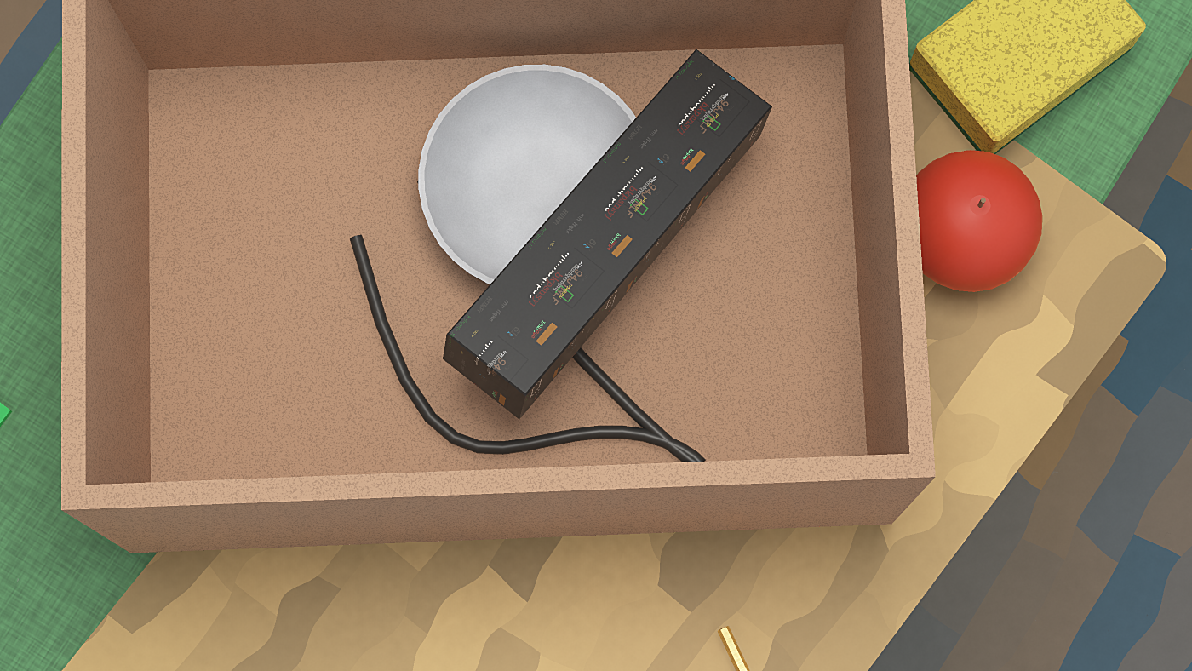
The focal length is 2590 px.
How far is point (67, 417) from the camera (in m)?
1.13
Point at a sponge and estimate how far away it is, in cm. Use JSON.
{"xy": [1019, 60], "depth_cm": 129.9}
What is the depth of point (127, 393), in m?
1.24
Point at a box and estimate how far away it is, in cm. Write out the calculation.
Pixel: (605, 234)
Edge pixels: (476, 385), (735, 79)
Apparent size = √((735 - 476)² + (385 - 79)²) = 401 px
True size ≈ 19.8 cm
Distance from the camera = focal length × true size / apparent size = 2590 × 19.8 / 401 = 127.9 cm
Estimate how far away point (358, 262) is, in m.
1.31
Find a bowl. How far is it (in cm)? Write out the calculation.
Pixel: (512, 158)
Edge pixels: (433, 234), (576, 71)
Apparent size = √((576 - 433)² + (234 - 71)²) = 217 px
True size ≈ 11.0 cm
Distance from the camera = focal length × true size / apparent size = 2590 × 11.0 / 217 = 131.3 cm
